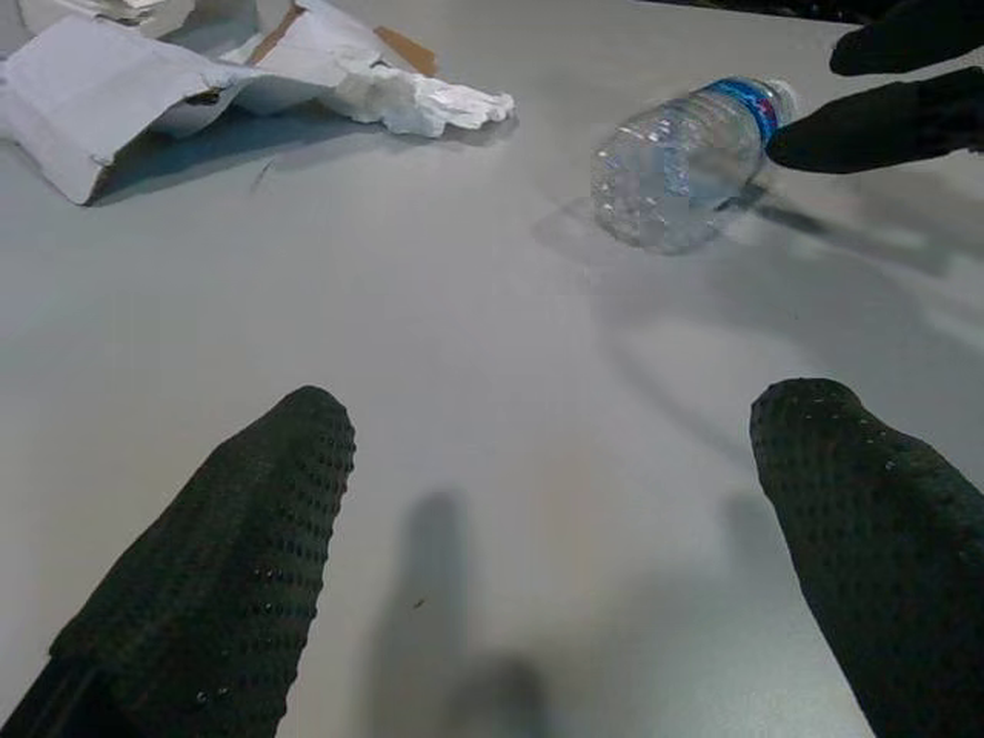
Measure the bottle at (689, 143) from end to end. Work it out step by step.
Real span ≈ 8.7 cm
Edge pixels: (621, 238), (737, 79)
Apparent span = √((737 − 621)² + (238 − 79)²) = 197 px
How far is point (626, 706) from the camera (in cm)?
12.5
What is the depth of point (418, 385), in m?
0.184
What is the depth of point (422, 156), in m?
0.300
